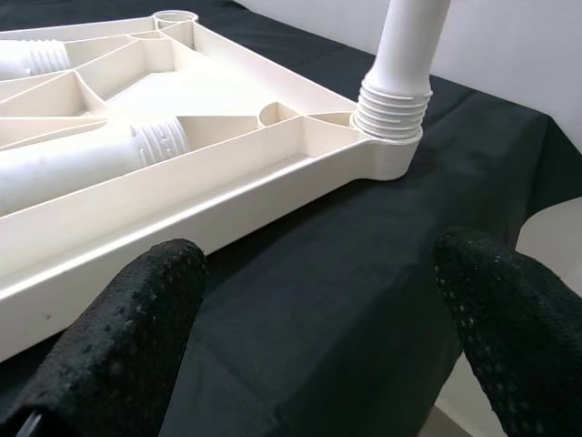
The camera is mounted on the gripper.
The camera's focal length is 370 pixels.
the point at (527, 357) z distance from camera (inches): 2.5
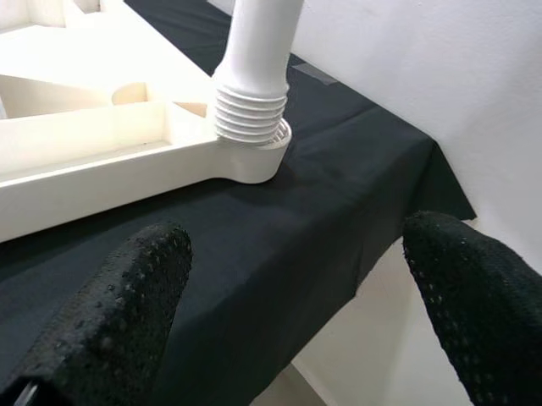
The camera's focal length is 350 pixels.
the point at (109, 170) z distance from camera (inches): 7.7
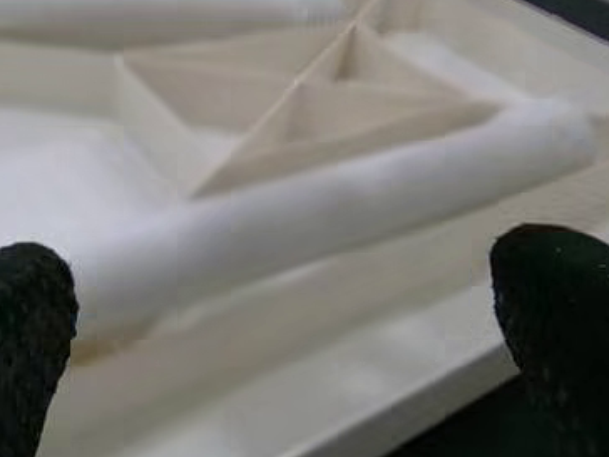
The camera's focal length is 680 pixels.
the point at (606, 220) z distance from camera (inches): 11.9
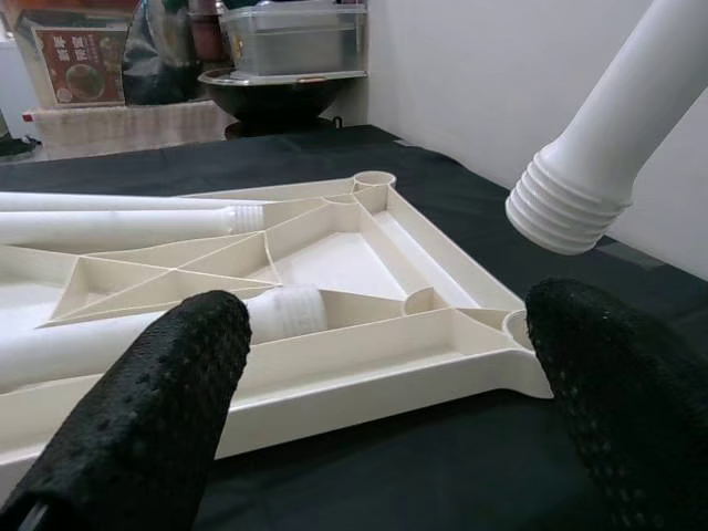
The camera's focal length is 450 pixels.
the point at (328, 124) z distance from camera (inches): 42.2
